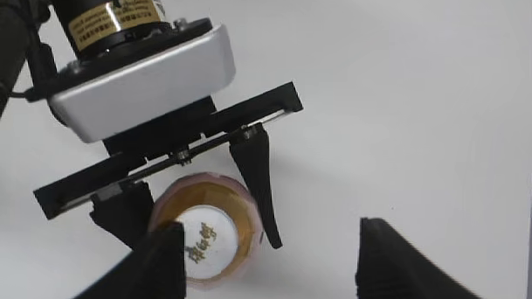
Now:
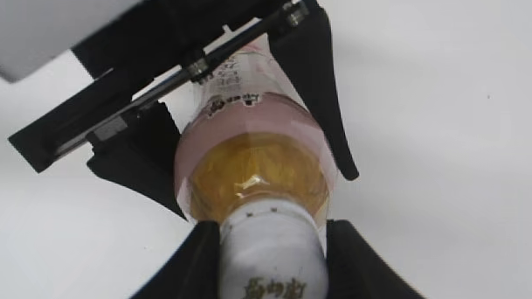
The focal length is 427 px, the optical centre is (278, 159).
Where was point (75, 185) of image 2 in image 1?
[46, 251]
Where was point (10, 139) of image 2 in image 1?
[34, 192]
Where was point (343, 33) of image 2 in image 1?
[281, 154]
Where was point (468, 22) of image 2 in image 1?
[372, 157]
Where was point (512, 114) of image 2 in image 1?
[404, 228]
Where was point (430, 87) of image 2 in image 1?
[344, 201]
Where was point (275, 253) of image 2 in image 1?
[221, 250]
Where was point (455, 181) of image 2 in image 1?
hidden
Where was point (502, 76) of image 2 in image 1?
[397, 199]
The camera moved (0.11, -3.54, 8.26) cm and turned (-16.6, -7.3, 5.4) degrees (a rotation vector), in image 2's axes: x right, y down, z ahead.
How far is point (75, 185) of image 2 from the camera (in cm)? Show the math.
Match in image 1: (46, 251)
Lens distortion: small
With the camera's turn undone = (46, 251) rotated by (16.6, 7.3, -5.4) degrees = (120, 141)
Parallax in x = 120 - 75 = 45 px
Pixels from centre = 120 - 278 = -158 px
Depth = (focal length * move right - pixels from centre * move ahead) / parallax = (427 * 0.11 - (-158) * 8.26) / 45 = (46.97 - (-1305.08)) / 45 = 1352.05 / 45 = 30.0 cm
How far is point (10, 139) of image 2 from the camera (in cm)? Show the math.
Match in image 1: (34, 192)
Lens distortion: small
With the camera's turn undone = (34, 192) rotated by (16.6, 7.3, -5.4) degrees = (98, 88)
Parallax in x = 98 - 10 = 88 px
Pixels from centre = 98 - 278 = -180 px
Depth = (focal length * move right - pixels from centre * move ahead) / parallax = (427 * 0.11 - (-180) * 8.26) / 88 = (46.97 - (-1486.8)) / 88 = 1533.77 / 88 = 17.4 cm
